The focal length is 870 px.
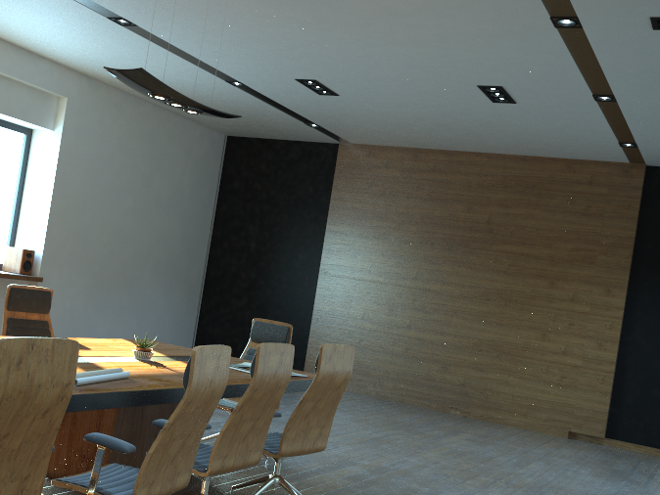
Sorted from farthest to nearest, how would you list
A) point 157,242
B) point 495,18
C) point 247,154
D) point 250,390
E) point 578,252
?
point 247,154 > point 157,242 > point 578,252 > point 495,18 > point 250,390

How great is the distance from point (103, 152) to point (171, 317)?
308cm

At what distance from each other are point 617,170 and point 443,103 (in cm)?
317

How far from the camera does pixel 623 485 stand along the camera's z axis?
8.52 metres

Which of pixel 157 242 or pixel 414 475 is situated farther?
pixel 157 242

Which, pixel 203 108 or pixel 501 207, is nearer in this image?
pixel 203 108

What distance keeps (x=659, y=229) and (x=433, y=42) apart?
529cm

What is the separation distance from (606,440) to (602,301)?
1812mm

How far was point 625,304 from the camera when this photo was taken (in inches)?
450

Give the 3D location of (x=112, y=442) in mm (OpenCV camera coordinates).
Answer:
(-925, 829, 3635)

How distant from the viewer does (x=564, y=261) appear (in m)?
11.7

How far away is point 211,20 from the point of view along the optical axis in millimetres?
7930

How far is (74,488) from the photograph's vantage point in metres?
3.76

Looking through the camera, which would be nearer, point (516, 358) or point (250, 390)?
point (250, 390)

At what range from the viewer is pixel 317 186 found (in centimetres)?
1353

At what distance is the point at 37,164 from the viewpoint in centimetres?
1106

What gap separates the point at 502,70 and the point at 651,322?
4.81m

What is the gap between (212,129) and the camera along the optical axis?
45.8 ft

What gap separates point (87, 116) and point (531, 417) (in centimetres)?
712

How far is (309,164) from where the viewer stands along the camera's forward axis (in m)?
13.6

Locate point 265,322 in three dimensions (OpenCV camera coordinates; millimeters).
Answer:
(-548, 639, 7366)

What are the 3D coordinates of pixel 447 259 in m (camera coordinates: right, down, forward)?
(1.67, 0.18, 12.42)

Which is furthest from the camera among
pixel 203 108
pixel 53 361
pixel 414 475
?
pixel 414 475
